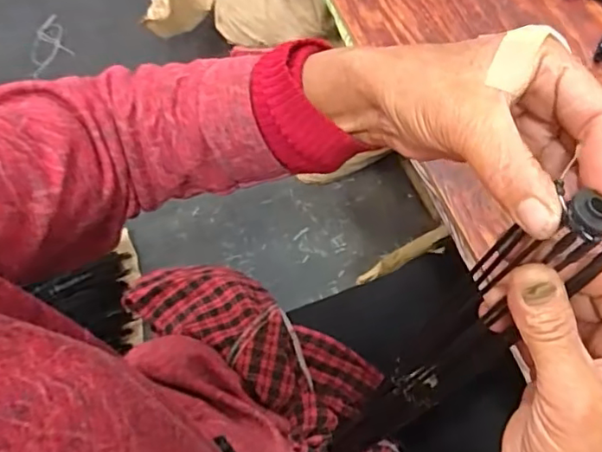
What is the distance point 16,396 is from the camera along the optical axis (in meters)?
0.242

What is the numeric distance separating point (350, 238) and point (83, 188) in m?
1.023

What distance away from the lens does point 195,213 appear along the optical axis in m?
1.441

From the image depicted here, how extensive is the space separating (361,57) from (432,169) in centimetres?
25.4

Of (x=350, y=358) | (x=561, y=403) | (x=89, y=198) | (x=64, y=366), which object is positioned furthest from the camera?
(x=350, y=358)

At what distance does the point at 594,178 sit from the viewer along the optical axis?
211 millimetres

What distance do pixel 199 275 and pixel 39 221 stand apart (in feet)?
1.117

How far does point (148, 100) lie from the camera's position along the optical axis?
0.354 metres

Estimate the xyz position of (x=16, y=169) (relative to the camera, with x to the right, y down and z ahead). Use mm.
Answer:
(-132, -29, 301)

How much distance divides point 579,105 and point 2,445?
0.824ft

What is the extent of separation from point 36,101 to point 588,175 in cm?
30.0

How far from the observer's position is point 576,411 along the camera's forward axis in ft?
0.716

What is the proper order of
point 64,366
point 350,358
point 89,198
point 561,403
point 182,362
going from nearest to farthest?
point 561,403
point 64,366
point 89,198
point 182,362
point 350,358

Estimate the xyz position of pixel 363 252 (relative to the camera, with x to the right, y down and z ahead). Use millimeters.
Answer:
(150, 56, 1311)

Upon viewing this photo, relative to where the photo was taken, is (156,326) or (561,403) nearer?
(561,403)

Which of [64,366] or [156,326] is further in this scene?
[156,326]

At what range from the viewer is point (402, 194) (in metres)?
1.368

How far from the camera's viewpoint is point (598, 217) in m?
0.203

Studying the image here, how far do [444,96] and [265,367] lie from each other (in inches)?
15.75

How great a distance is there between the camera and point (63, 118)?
33.8 centimetres

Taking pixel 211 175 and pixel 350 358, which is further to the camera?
pixel 350 358

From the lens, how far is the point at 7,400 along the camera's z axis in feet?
0.781

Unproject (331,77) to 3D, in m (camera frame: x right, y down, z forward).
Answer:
(0.017, -0.077, 0.289)
